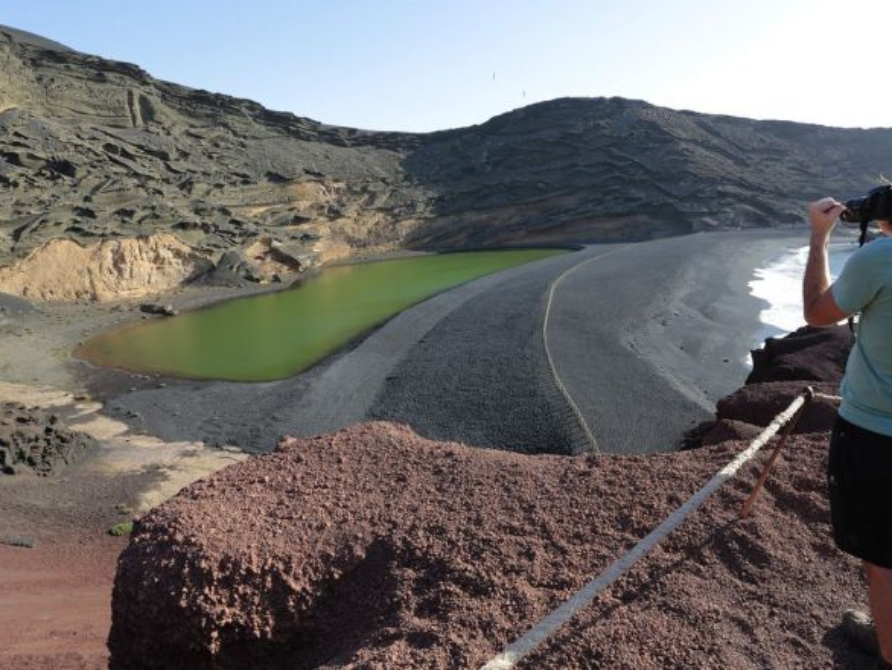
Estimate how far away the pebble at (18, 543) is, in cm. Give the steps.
Edge pixels: (0, 539), (35, 543)
True size ≈ 36.3 cm
Apparent size = √((35 − 0)² + (543 − 539)²) = 35 px
Focal length ≈ 650 px
Distance from the camera = focal length × true size ÷ apparent size = 650 × 36.3 ÷ 35 = 674.1 cm
